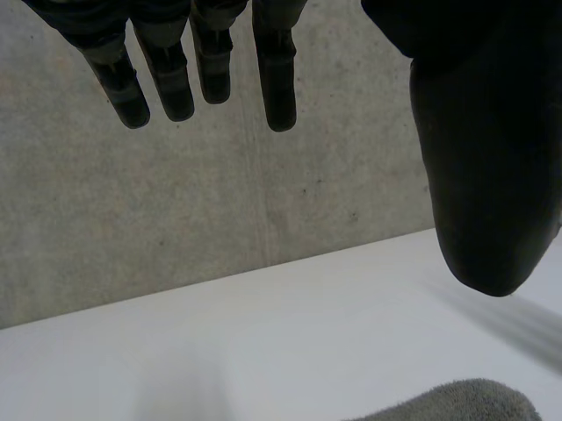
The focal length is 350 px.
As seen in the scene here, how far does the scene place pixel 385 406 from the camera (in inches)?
13.74

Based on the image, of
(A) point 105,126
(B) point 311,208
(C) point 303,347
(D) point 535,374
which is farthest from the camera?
(B) point 311,208

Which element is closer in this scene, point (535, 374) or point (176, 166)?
point (535, 374)

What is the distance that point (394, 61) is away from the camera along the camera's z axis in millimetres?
745

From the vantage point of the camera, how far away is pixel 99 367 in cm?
47.7

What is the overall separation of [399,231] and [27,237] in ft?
2.55

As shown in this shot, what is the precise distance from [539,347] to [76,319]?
0.72 m

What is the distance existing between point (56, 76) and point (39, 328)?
442 mm

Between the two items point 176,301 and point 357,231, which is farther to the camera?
point 357,231

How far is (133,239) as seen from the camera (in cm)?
66.4

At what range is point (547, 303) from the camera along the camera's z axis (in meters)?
0.48

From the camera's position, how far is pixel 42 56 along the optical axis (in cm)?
56.1

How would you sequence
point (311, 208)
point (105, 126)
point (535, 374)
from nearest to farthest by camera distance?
1. point (535, 374)
2. point (105, 126)
3. point (311, 208)

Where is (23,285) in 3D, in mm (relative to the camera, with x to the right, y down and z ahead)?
(-472, 132, 623)

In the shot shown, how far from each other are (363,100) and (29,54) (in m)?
0.61

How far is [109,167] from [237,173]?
236mm

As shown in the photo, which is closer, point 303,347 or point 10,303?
point 303,347

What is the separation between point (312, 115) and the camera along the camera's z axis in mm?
717

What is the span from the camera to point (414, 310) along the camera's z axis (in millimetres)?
513

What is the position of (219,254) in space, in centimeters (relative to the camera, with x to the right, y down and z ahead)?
(-13.1, 8.6, 72.0)

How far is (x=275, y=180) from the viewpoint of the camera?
723 millimetres

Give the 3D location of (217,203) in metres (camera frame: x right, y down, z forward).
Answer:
(-0.130, -0.019, 0.697)

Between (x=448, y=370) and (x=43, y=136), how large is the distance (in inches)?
27.60
